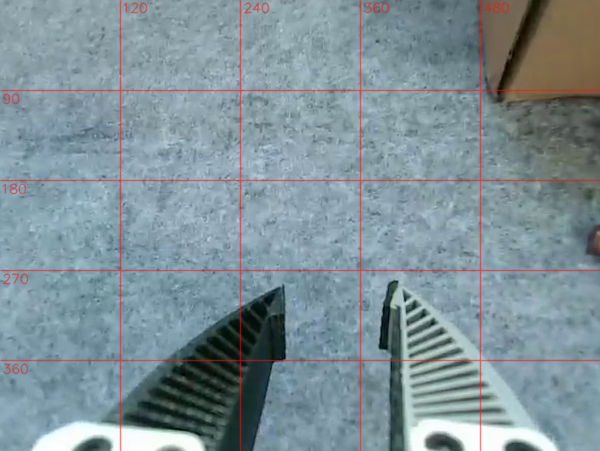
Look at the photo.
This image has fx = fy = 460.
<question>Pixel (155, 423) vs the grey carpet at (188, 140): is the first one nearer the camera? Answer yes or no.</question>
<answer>Yes.</answer>
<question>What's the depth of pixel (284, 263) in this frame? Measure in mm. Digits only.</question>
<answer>151</answer>
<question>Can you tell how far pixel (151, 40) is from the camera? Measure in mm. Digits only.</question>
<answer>187</answer>
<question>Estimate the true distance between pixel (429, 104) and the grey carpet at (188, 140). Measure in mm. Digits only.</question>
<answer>87</answer>
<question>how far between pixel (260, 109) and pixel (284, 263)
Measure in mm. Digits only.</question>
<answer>59</answer>
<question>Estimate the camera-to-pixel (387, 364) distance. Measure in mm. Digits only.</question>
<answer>137</answer>
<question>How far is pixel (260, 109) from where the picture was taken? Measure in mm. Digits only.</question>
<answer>169</answer>
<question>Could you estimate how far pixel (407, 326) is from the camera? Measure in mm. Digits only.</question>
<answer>106</answer>
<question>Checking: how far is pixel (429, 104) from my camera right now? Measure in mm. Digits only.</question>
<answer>159</answer>
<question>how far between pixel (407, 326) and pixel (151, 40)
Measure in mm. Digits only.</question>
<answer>152</answer>
